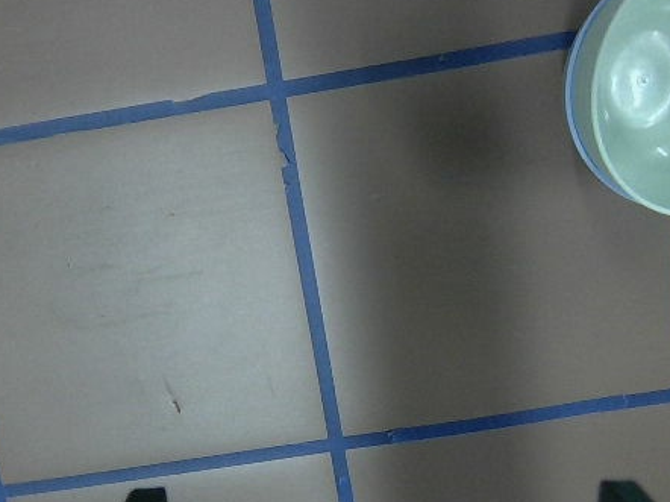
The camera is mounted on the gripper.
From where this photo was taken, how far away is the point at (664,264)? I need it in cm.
45.1 centimetres

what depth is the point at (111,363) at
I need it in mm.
465 millimetres

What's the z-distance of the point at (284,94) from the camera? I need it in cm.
42.6 centimetres

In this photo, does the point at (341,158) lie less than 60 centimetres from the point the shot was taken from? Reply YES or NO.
YES

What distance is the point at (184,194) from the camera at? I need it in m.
0.440 metres

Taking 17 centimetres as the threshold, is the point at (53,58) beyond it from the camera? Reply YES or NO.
YES

